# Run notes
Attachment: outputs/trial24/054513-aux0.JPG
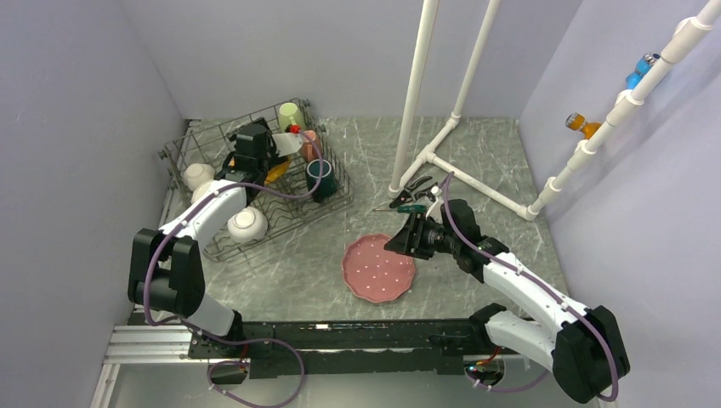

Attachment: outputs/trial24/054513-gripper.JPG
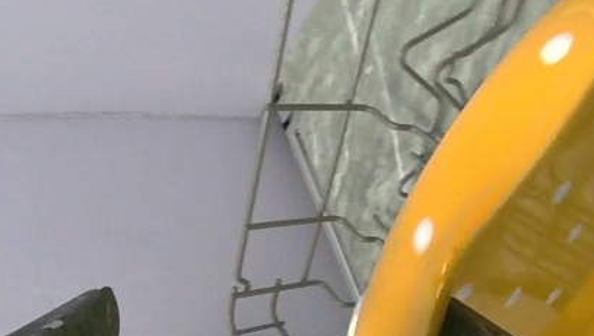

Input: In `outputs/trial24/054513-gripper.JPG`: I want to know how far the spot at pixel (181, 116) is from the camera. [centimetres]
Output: 58.3
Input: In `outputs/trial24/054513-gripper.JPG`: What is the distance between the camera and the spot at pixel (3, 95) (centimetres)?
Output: 49.0
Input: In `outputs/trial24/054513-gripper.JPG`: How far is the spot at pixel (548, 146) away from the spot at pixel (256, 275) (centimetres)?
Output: 41.1
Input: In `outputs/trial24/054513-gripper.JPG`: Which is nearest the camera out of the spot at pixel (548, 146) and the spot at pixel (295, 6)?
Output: spot at pixel (548, 146)
